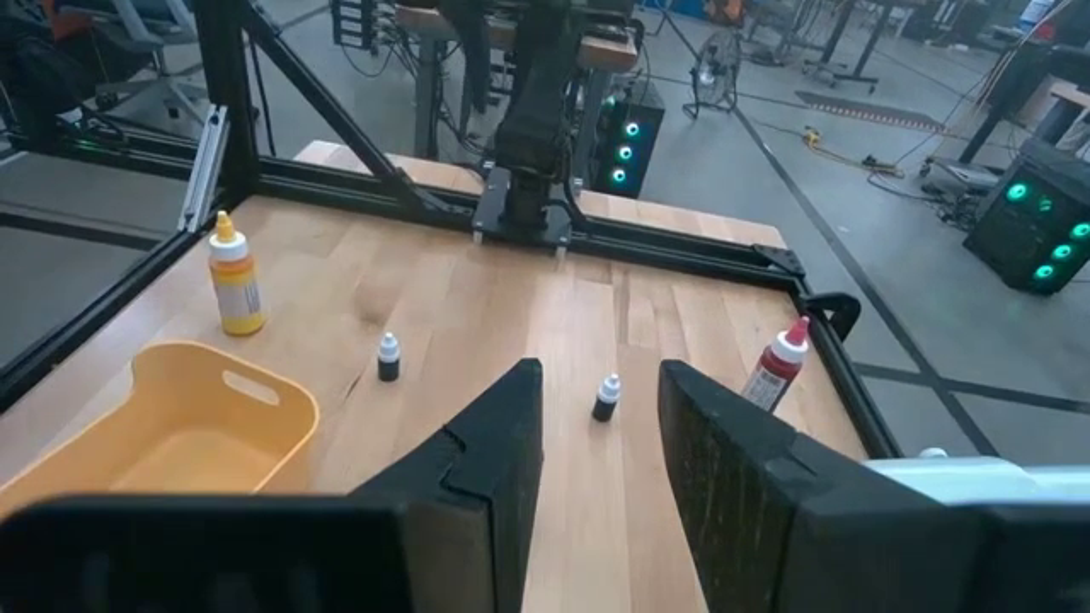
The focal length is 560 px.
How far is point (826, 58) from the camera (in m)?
5.137
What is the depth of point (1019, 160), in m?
3.222
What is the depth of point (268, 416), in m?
0.392
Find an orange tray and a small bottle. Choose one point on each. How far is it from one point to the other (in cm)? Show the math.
Orange tray: at (210, 428), depth ≈ 41.3 cm
Small bottle: at (232, 266), depth ≈ 46.3 cm
Difference across the image ≈ 12.5 cm
Depth difference = 46.3 − 41.3 = 5.0 cm
Total distance = √(difference across the image² + depth difference²) = √(12.5² + 5.0²) = 13.5 cm
